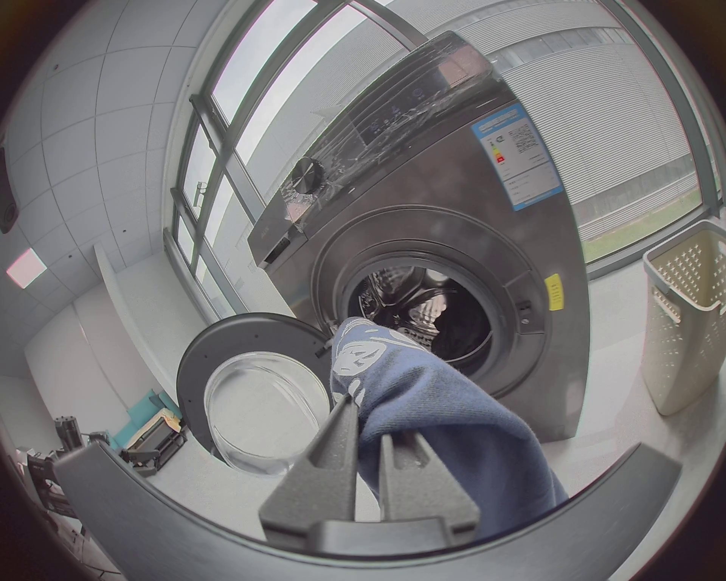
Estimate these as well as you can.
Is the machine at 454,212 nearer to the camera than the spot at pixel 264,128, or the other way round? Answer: machine at 454,212
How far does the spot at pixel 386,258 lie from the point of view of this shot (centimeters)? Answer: 30.2
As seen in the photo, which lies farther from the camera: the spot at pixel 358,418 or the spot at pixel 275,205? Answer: spot at pixel 275,205
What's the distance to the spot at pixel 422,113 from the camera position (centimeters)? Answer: 17.0
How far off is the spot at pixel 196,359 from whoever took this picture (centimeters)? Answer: 33.3
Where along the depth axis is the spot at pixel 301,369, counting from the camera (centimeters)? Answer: 41.0
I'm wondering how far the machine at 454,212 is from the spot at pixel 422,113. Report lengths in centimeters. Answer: 12.4
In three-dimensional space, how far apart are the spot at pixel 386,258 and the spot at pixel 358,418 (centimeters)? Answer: 25.5
